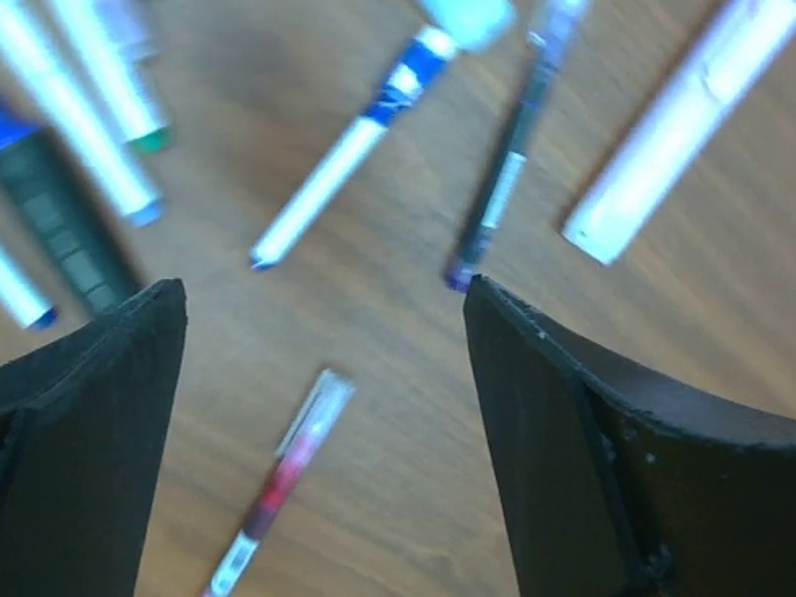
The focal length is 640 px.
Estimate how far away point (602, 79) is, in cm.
24.5
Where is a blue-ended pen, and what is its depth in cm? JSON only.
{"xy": [431, 51], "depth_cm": 22.8}
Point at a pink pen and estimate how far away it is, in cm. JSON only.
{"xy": [328, 397], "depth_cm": 26.3}
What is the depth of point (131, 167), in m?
0.238
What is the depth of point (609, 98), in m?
0.247
